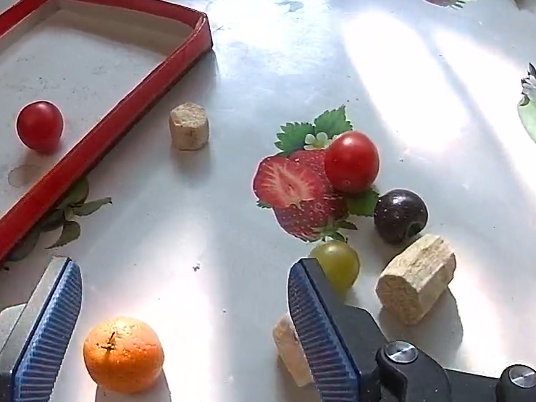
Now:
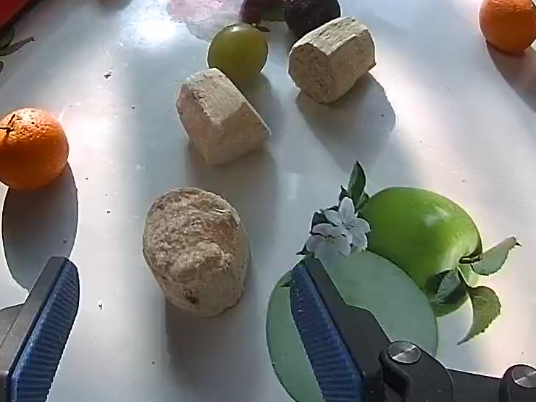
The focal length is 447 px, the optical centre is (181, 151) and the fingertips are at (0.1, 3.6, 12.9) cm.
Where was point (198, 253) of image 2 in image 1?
out of view
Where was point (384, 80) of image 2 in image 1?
[458, 291]
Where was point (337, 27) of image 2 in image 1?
[427, 254]
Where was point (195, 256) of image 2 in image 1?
out of view
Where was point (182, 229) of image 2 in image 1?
out of view
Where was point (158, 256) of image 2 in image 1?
out of view
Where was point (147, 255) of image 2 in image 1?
out of view
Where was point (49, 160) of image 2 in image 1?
[148, 374]
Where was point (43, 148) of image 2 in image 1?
[144, 367]
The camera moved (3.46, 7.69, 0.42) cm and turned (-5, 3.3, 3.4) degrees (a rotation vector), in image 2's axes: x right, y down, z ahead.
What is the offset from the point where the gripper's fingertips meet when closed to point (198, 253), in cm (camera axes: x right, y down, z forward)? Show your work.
Same point in image 1: out of view, so can't triangulate
Depth by eye: about 12.9 cm
Right of the camera = (x - centre x) * depth / focal length = (198 - 181) * 12.9 / 447 = 0.5 cm
Down from the camera = (y - centre y) * depth / focal length = (253 - 151) * 12.9 / 447 = 2.9 cm
Offset = (right, down, depth) - fingertips = (0.5, 2.9, 12.9) - (0.1, 3.6, 12.9) = (0.4, -0.7, 0.0) cm
Between the fingers? yes
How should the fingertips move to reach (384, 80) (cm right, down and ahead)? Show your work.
Same point in image 1: (458, 291)
Lens distortion: too large to triangulate
Depth by eye: about 18.7 cm
Right of the camera: about 9.2 cm
Down from the camera: about -3.2 cm
Offset = (right, down, depth) - fingertips = (9.2, -3.2, 18.7) - (0.1, 3.6, 12.9) = (9.1, -6.8, 5.8) cm
Between the fingers? no
